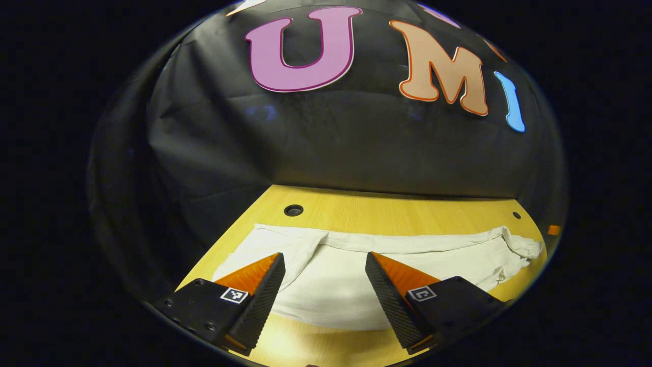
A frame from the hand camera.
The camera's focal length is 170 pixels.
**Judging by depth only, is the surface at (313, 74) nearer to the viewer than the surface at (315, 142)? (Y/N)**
Y.

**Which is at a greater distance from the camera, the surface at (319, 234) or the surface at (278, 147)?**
The surface at (278, 147) is the farther one.

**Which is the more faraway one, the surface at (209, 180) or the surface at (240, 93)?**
The surface at (209, 180) is the more distant one.

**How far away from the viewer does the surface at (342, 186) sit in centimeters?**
Close to 50.1 centimetres.

